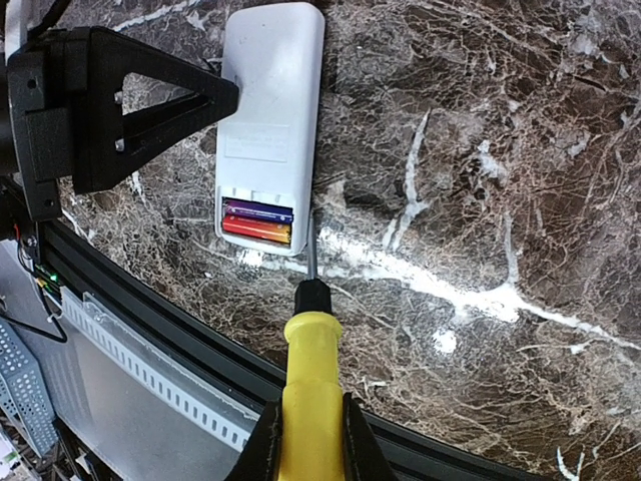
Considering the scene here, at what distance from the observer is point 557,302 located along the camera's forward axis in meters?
0.145

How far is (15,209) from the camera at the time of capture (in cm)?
32.4

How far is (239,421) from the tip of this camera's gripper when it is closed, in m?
0.200

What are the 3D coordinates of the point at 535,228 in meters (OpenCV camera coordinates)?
(0.108, -0.006, 0.142)

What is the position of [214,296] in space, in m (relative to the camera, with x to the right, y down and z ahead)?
(-0.067, 0.038, 0.229)

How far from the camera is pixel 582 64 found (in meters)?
0.111

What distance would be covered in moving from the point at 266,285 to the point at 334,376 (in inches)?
4.81

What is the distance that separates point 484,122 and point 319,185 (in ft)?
0.293

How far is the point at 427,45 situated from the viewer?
138mm

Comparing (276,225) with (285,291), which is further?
(285,291)

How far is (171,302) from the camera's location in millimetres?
252

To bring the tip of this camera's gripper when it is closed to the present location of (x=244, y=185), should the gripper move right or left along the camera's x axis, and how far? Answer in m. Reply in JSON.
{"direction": "left", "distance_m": 0.035}

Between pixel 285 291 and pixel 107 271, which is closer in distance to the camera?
pixel 285 291

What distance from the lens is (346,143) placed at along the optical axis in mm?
167

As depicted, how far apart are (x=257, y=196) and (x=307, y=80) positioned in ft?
0.211

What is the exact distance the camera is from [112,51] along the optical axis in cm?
9.8

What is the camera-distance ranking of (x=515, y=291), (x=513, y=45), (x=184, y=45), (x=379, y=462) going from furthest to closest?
(x=184, y=45), (x=515, y=291), (x=513, y=45), (x=379, y=462)

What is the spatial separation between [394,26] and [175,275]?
214 millimetres

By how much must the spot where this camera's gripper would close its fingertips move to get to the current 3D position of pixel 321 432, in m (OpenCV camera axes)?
(0.002, -0.004, -0.017)

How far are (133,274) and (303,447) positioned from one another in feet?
0.784

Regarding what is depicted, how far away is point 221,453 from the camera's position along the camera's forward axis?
28.5cm

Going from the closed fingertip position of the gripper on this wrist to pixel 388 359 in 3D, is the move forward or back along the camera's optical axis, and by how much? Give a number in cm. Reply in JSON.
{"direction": "forward", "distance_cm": 9.8}

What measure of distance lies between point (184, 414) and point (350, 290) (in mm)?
223

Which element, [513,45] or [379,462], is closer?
[379,462]

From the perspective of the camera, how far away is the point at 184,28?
0.600 feet

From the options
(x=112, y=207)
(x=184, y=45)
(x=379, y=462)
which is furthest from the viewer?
(x=112, y=207)

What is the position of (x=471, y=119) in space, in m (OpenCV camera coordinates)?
(0.074, -0.056, 0.141)
